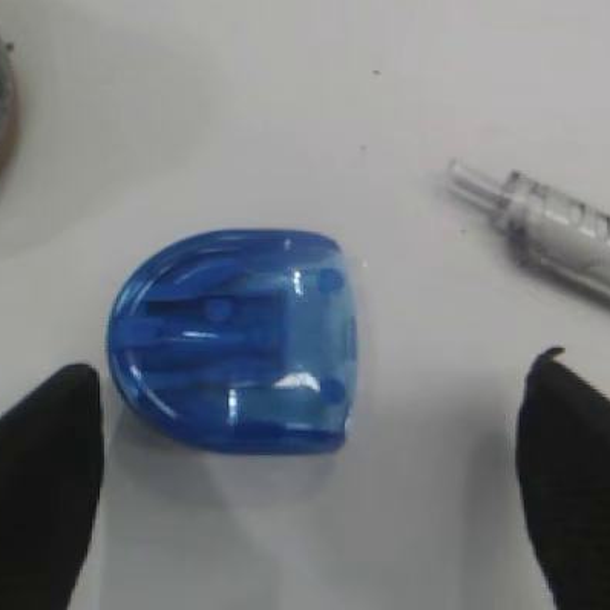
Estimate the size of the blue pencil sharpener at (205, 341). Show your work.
Actual span ~ 4.2 cm
Opposite edges: (108, 341), (354, 341)
Span in pixels = 354 - 108 = 246 px
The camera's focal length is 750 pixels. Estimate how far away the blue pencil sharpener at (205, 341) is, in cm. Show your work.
Distance from the camera = focal length * actual span / span in pixels = 750 * 4.2 / 246 = 12.8 cm
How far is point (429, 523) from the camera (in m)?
0.129
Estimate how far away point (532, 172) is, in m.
0.149
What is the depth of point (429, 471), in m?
0.132
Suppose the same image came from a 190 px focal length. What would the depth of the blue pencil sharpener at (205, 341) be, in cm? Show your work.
Distance from the camera = focal length * actual span / span in pixels = 190 * 4.2 / 246 = 3.2 cm
